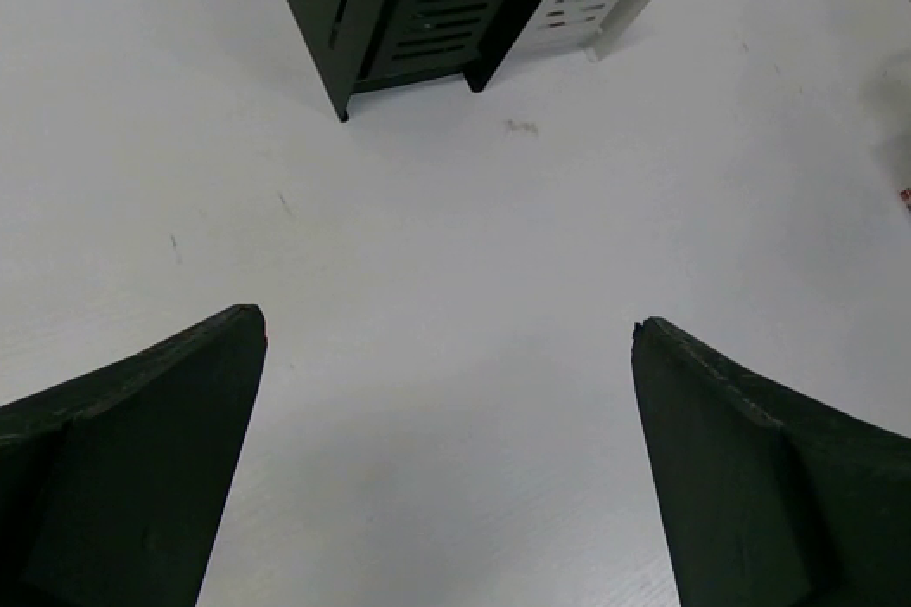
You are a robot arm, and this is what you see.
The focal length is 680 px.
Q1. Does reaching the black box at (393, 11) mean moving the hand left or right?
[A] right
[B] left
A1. B

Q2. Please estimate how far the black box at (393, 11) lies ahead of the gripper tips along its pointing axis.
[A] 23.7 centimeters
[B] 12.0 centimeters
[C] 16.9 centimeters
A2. A

